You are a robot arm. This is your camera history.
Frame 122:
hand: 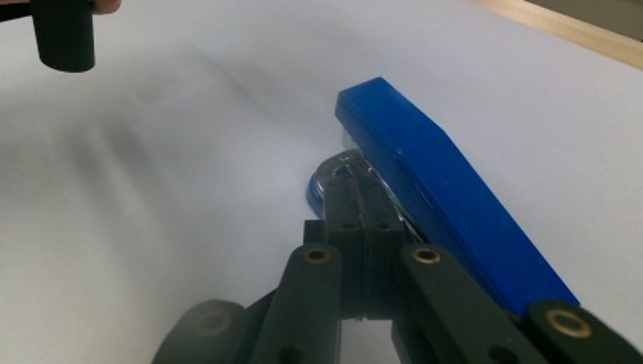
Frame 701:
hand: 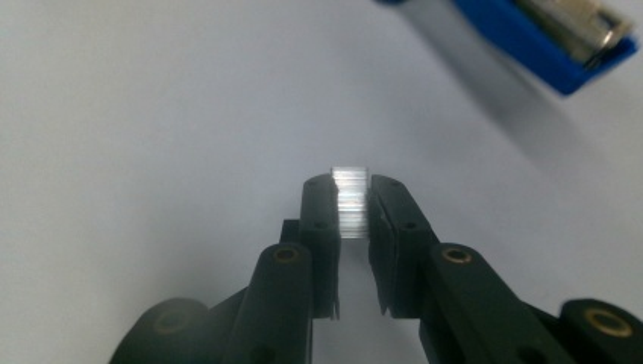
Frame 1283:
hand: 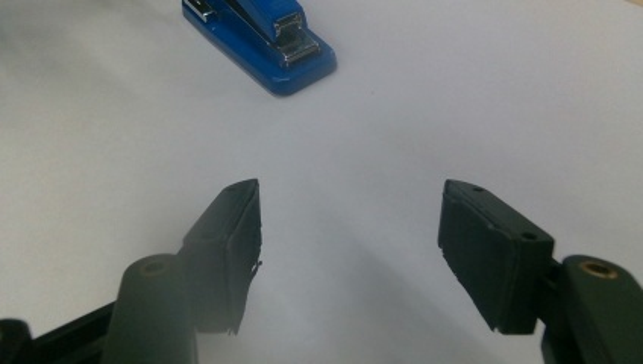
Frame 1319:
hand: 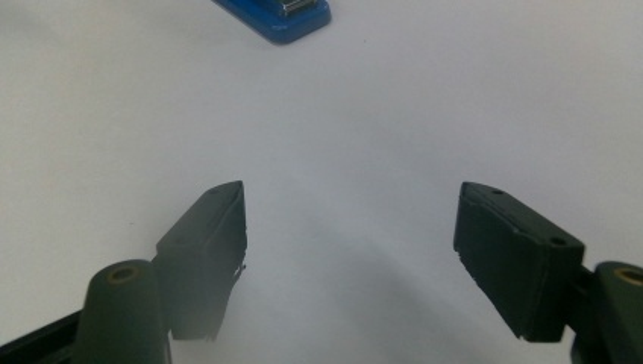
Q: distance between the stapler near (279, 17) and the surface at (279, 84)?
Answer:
About 1.9 inches
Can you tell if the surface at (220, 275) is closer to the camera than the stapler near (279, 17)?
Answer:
Yes
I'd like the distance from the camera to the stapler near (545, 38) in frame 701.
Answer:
About 4.2 inches
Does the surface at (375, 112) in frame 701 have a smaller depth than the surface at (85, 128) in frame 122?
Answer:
Yes
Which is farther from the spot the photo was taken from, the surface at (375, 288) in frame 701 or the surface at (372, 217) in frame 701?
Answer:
The surface at (375, 288) in frame 701
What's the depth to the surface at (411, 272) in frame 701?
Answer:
About 2.8 inches
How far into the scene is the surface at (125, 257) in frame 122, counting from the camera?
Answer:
About 6.0 inches
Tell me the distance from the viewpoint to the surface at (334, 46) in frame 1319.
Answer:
About 8.4 inches
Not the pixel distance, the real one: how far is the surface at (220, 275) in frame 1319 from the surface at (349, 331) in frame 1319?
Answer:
About 2.7 inches
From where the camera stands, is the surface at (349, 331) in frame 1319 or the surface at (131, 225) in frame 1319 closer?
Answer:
The surface at (349, 331) in frame 1319
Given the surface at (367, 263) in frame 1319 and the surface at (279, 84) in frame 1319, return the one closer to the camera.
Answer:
The surface at (367, 263) in frame 1319
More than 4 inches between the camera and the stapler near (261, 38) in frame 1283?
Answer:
Yes
